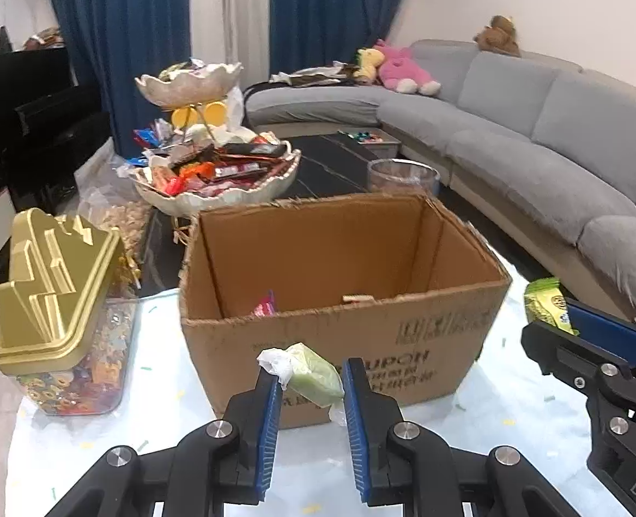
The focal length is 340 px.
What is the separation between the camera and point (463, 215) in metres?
1.45

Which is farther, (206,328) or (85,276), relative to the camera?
(85,276)

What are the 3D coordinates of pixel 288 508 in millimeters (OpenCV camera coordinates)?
(-23, 198, 213)

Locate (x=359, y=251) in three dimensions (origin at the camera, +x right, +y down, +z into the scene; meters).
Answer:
(0.044, -0.007, 0.352)

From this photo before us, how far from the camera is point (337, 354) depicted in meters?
0.21

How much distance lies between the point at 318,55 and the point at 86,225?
101.21 inches

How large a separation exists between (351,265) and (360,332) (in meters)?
0.16

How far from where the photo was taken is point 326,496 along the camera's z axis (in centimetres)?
22.2

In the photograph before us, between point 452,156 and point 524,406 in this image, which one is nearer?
point 524,406

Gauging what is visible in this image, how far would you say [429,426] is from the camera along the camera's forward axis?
0.897 ft

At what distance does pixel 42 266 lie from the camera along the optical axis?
9.22 inches

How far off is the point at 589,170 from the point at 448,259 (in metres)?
1.40

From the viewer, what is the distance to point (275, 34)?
84.84 inches

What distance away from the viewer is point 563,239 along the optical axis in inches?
31.54

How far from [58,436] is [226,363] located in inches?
9.57

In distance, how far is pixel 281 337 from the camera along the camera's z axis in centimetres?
19.6

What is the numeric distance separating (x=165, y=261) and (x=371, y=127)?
170.9cm

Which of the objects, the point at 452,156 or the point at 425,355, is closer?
the point at 425,355

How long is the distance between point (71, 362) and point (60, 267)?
0.303ft

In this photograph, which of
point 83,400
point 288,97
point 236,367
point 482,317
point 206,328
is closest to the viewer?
point 206,328

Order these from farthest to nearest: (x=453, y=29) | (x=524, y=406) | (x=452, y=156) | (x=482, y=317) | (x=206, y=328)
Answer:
(x=453, y=29)
(x=452, y=156)
(x=524, y=406)
(x=482, y=317)
(x=206, y=328)

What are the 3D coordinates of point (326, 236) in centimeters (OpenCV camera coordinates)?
(0.9, -2.1, 33.3)

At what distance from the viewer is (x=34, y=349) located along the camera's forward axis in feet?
0.68
